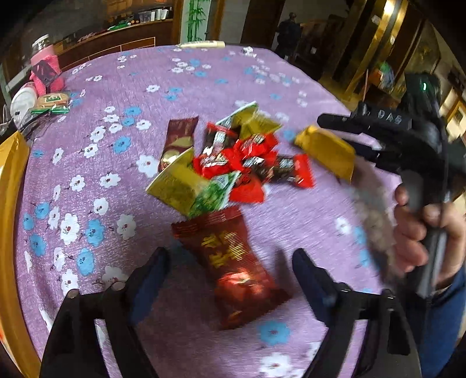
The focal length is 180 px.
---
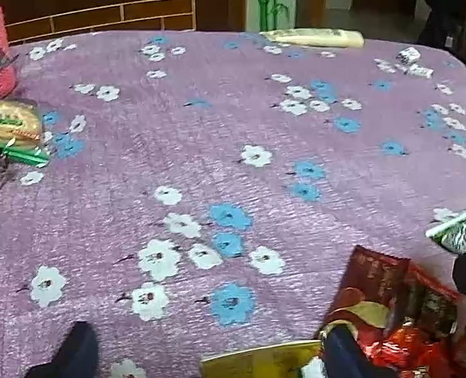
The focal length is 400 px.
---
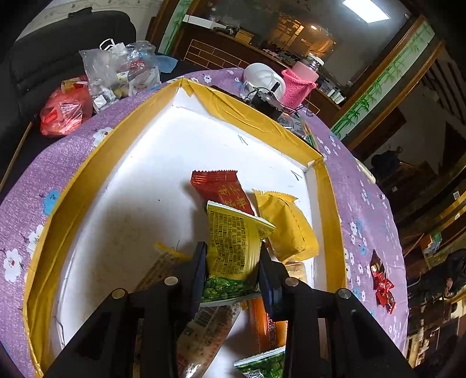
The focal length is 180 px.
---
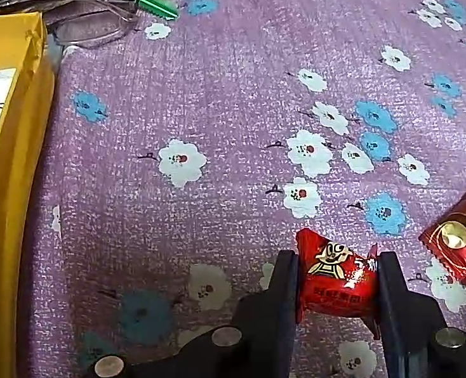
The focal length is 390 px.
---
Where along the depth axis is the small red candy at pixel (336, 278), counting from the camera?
roughly 10.6 cm
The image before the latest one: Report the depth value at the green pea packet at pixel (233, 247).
roughly 10.7 cm
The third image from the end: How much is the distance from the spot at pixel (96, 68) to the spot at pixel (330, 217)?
roughly 33.9 cm
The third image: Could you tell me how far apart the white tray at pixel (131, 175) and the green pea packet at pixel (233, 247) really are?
roughly 10.3 cm
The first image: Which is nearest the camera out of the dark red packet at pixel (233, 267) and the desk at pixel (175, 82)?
the dark red packet
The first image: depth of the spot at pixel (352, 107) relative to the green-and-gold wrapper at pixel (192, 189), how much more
roughly 140.9 cm
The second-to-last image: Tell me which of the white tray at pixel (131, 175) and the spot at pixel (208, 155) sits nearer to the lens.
the white tray at pixel (131, 175)
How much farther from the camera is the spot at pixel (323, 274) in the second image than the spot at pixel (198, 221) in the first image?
9.8 cm
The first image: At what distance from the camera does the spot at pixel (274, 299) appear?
roughly 9.2 cm
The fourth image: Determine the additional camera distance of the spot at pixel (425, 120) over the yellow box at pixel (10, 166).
roughly 7.7 cm
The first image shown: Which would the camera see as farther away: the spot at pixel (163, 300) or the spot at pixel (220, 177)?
the spot at pixel (220, 177)
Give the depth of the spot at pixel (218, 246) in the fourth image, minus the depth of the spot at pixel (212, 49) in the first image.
-20.3 cm
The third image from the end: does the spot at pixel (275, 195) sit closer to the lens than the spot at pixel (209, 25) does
yes
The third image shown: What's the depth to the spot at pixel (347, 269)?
roughly 20.4 cm
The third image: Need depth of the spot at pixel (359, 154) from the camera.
roughly 367.3 cm
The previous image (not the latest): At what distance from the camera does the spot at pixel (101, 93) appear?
roughly 49.3 cm
